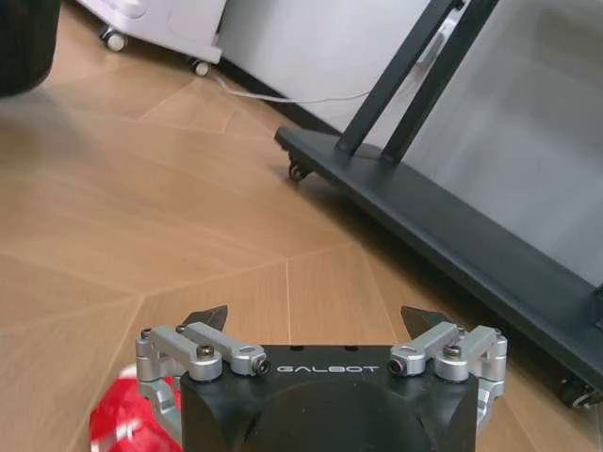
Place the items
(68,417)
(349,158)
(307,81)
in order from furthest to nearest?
(307,81)
(349,158)
(68,417)

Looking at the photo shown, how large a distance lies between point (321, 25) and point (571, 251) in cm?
90.5

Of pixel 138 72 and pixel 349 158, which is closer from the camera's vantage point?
pixel 349 158

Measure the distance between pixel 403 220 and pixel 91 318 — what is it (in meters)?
0.428

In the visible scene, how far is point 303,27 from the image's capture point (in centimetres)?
115.6

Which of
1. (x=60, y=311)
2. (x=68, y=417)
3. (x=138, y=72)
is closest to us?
(x=68, y=417)

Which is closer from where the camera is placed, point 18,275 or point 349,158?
point 18,275

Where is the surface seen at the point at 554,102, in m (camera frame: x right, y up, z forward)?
(0.552, 0.271, 0.785)

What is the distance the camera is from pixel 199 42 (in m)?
1.084

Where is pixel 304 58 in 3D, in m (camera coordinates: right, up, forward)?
(0.023, 0.537, 1.164)

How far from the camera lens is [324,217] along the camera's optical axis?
64.8 cm

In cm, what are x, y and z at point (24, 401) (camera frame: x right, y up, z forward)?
(-15.9, -10.1, 21.3)

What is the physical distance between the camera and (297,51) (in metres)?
1.179

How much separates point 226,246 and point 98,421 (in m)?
0.257

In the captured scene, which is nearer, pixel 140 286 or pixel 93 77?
pixel 140 286

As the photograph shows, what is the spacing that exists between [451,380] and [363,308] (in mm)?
342

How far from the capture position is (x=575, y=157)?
77.3 centimetres

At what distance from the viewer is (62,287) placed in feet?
0.948

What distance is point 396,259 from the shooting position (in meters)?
0.633

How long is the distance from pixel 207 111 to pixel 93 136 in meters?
0.399

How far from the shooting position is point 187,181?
1.757ft

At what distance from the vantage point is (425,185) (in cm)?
84.0

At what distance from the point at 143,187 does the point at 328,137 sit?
0.448 m
